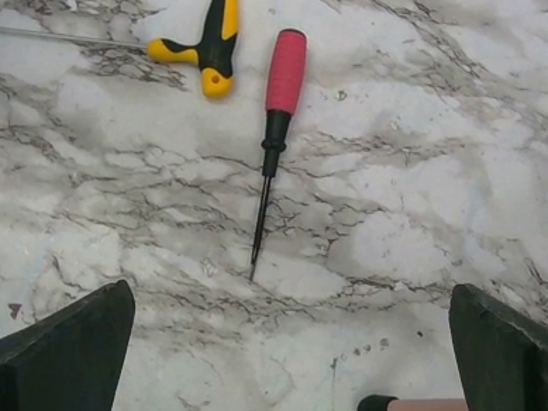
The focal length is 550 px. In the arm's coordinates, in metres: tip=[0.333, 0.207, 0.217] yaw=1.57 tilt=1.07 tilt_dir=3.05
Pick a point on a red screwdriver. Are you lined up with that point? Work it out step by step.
Red screwdriver: pixel (288, 59)
Where the gripper would land, going straight down: (250, 321)
Error right in the picture ≈ 0.022 m
Error up in the picture ≈ 0.162 m
Picture right, in the arm's axes = (cos(yaw), sin(yaw)) = (cos(1.57), sin(1.57)) = (0.001, 1.000)
Picture up, in the arm's axes = (-sin(yaw), cos(yaw)) = (-1.000, 0.001)
Move = error right × picture right + error up × picture up = 0.022 × (0.001, 1.000) + 0.162 × (-1.000, 0.001) = (-0.162, 0.022) m
Goal = tip + move = (0.333, 0.207) + (-0.162, 0.022) = (0.171, 0.229) m
Distance to move = √((-0.162)² + 0.022²) = 0.163 m
Lined up (within 0.02 m)? 0.163 ≥ 0.02, so no
